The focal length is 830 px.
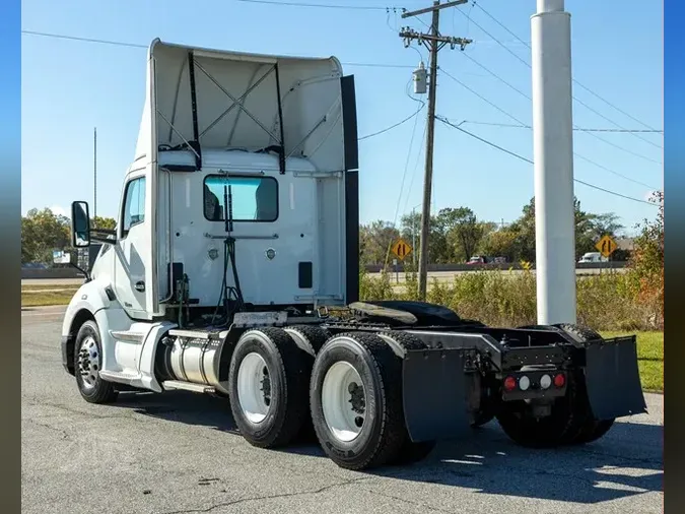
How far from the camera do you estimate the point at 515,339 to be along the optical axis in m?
8.14

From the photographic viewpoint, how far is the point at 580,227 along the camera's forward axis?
65625mm

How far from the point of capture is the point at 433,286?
2373cm

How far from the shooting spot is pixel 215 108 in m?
10.9

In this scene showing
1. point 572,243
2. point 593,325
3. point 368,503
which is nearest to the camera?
point 368,503

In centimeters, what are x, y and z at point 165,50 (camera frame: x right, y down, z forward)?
(-214, -250, 1003)

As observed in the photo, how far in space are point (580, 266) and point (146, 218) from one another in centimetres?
4413

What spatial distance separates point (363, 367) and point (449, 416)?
79 centimetres

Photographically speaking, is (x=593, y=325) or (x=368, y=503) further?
(x=593, y=325)

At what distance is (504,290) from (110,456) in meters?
14.9

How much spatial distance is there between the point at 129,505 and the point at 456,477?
101 inches

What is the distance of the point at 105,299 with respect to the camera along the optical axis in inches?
429

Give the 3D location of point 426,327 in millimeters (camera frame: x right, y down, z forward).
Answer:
(839, 703, 8266)

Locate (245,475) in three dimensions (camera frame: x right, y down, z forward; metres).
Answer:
(-0.80, 1.79, 6.78)

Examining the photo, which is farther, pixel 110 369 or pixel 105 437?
pixel 110 369

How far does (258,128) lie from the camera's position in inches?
438

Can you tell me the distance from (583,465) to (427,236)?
2239cm

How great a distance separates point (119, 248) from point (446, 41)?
2261 centimetres

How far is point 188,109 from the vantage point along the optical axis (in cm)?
1062

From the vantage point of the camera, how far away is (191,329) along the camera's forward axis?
9.69 metres

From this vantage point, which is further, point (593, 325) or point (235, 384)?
point (593, 325)

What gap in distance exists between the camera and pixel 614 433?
341 inches

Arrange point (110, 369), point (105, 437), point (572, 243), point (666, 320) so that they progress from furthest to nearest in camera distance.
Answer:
point (572, 243), point (110, 369), point (105, 437), point (666, 320)
